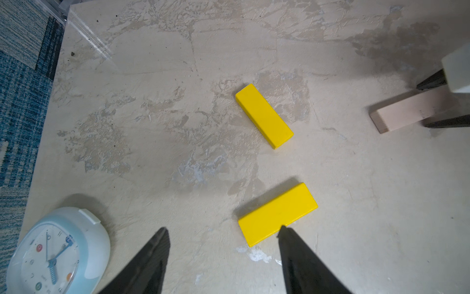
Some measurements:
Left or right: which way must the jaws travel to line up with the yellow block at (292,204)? right
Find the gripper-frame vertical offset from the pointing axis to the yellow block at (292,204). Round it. down 6 cm
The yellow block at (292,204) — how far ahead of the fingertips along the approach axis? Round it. 8 cm
